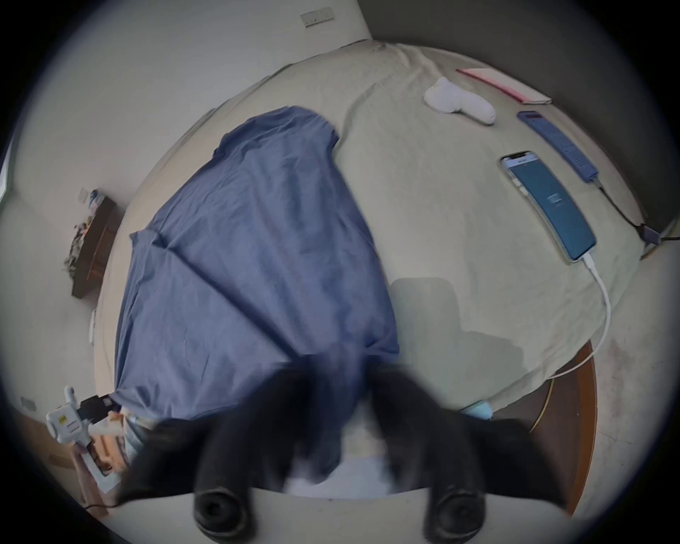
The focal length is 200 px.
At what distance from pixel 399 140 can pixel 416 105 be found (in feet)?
0.39

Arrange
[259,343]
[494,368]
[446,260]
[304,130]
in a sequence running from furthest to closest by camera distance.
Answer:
[304,130]
[259,343]
[446,260]
[494,368]

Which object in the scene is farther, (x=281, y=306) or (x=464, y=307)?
(x=281, y=306)

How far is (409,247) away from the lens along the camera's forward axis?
0.17m

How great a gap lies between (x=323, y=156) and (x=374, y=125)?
0.10m

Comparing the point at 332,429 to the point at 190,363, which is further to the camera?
the point at 190,363

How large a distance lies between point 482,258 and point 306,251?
0.546ft

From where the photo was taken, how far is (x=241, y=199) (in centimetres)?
27.3

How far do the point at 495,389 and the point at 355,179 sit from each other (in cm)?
24.8

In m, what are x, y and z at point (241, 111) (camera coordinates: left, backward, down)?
(0.362, -0.523, -0.589)

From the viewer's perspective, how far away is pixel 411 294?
0.511ft

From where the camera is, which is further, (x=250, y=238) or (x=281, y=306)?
(x=250, y=238)

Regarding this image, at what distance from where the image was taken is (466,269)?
148mm

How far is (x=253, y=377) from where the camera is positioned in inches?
6.54

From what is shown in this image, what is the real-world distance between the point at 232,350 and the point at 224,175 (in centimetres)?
33.1

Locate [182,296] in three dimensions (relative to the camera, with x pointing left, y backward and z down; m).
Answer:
(0.238, -0.244, 0.037)

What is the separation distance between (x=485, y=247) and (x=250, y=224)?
0.27 meters

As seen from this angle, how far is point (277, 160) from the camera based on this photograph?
28.3cm

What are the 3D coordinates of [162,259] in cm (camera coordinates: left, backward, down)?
(37.0, -31.2, -2.8)

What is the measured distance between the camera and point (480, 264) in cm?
14.5

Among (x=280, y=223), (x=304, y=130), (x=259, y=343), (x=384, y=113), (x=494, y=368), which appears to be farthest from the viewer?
(x=304, y=130)

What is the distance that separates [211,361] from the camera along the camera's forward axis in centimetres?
18.8

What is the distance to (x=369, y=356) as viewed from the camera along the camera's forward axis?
137 millimetres
